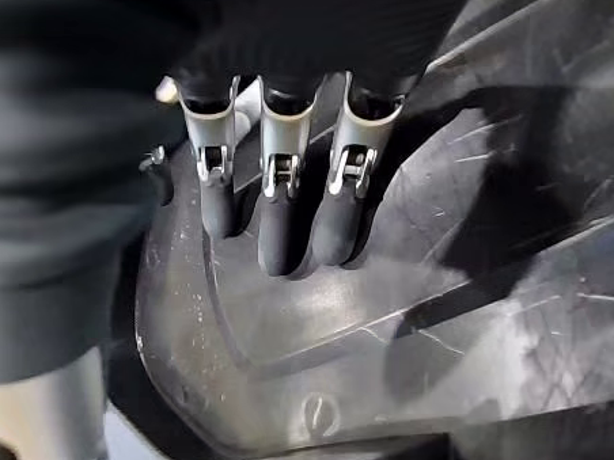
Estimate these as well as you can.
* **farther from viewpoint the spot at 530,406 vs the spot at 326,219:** The spot at 326,219.
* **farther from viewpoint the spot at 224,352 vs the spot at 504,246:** The spot at 224,352.
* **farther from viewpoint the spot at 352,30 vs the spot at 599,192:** The spot at 599,192.
